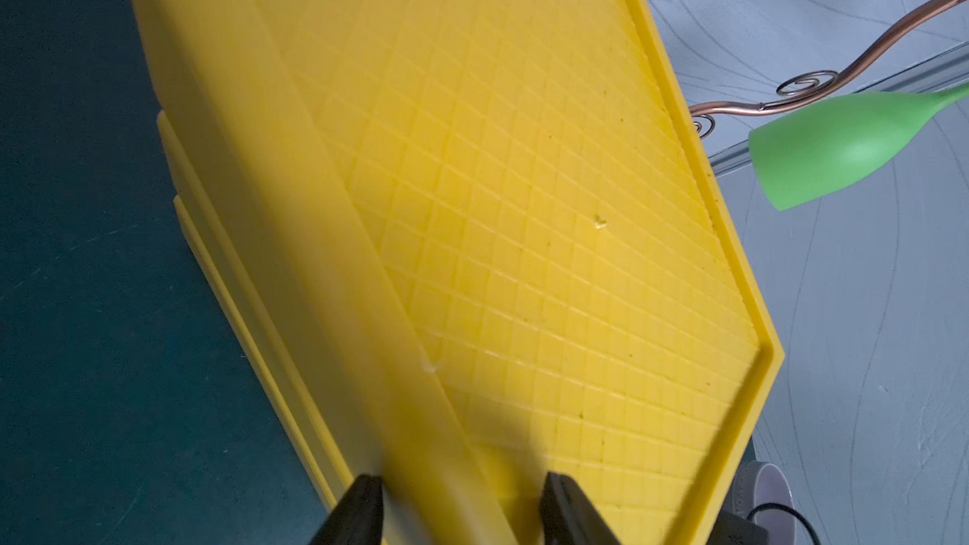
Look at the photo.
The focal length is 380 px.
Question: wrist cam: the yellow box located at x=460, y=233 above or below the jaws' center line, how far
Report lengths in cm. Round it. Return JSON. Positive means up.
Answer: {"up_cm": 6}

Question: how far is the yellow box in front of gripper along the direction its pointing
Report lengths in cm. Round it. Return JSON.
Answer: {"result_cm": 3}

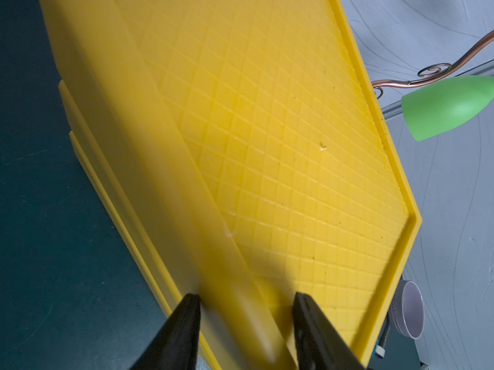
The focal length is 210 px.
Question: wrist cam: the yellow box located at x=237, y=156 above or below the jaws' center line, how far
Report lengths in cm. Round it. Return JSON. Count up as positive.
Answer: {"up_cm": 6}

